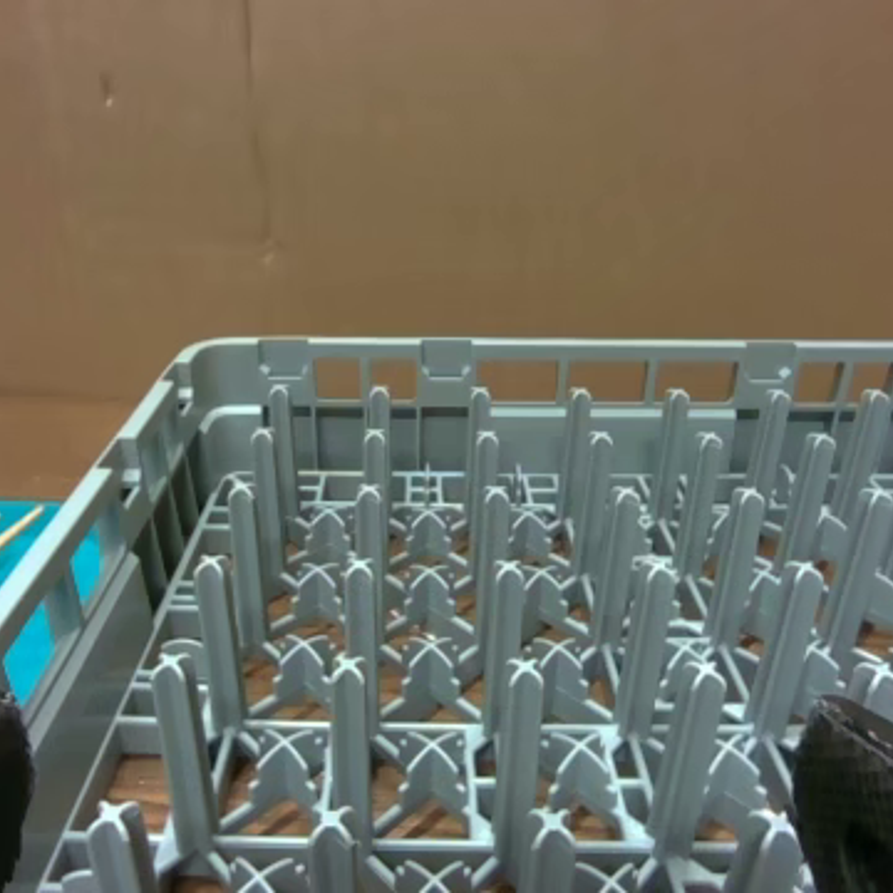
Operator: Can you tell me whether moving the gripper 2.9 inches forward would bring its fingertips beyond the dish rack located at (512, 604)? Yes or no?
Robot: No.
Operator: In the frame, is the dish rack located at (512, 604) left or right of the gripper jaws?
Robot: Right.
